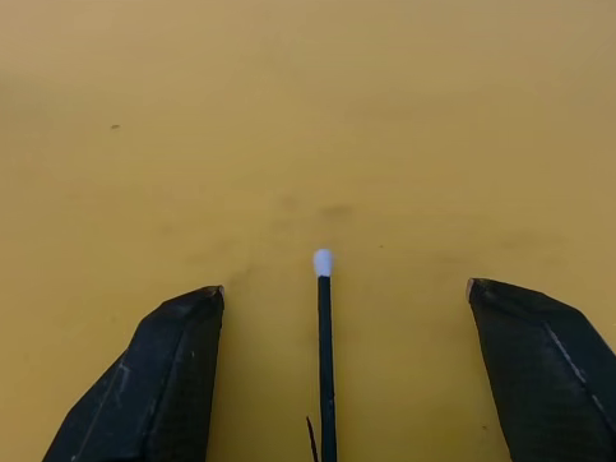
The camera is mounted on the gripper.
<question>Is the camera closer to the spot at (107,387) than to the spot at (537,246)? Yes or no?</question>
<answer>yes</answer>
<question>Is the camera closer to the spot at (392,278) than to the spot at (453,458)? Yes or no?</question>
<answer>no</answer>
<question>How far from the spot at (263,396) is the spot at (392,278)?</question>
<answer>about 3.8 centimetres</answer>
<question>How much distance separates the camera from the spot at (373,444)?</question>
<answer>about 8.3 centimetres</answer>
